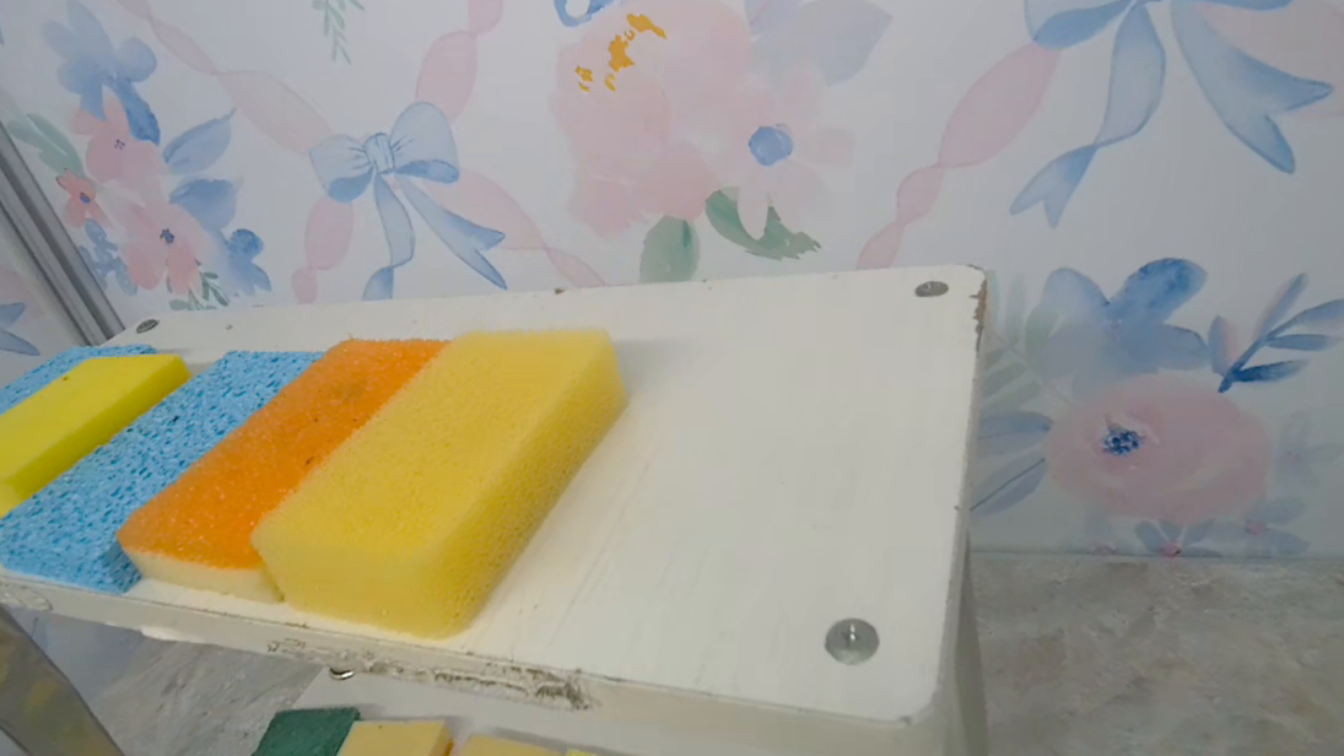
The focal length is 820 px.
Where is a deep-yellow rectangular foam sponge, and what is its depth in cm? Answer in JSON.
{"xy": [398, 535], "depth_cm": 22.2}
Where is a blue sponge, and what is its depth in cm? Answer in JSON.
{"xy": [54, 540], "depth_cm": 28.4}
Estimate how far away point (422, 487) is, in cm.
23.9
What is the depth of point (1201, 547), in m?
0.635
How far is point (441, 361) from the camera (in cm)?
30.4
